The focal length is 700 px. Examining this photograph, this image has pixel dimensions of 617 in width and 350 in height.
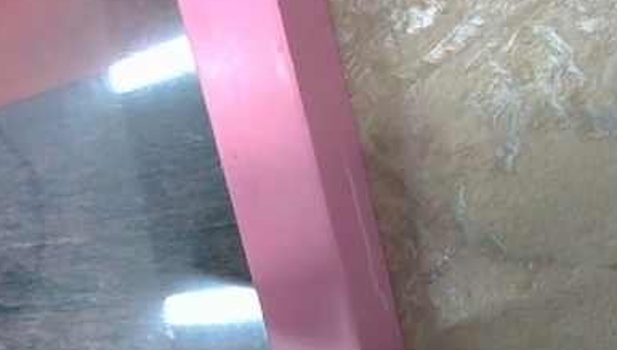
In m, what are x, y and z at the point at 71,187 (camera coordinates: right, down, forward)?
(-0.064, 0.003, 0.181)

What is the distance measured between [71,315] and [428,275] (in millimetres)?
107

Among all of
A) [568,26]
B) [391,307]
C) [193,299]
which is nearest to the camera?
[568,26]

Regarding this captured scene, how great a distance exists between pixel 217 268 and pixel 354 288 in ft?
0.14

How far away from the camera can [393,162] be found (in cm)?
14.3

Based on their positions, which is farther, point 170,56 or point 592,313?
point 170,56

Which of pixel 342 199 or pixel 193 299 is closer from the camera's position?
pixel 342 199

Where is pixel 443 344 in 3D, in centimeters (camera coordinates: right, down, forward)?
(2.8, 3.6, 14.8)

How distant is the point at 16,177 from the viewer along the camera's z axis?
18.9 centimetres

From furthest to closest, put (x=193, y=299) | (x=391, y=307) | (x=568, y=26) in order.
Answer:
(x=193, y=299) → (x=391, y=307) → (x=568, y=26)

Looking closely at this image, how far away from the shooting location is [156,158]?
0.17 m

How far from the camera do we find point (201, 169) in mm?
162

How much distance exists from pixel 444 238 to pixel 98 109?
8.9cm

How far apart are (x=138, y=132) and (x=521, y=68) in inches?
3.43

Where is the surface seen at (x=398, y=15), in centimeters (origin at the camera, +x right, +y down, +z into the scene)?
(1.6, -2.9, 13.5)

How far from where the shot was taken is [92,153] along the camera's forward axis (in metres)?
0.17

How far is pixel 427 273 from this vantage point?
14.6cm

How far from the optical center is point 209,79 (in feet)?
0.46

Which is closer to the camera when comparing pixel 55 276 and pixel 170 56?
pixel 170 56

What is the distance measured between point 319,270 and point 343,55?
1.68 inches

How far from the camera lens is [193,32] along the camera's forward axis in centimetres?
13.9

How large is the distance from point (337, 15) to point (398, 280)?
0.06 m

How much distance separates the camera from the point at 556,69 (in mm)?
126
